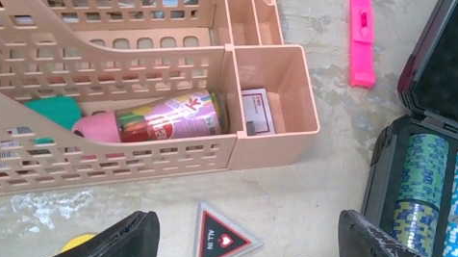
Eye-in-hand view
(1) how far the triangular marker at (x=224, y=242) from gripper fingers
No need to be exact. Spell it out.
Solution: Twenty-three centimetres.
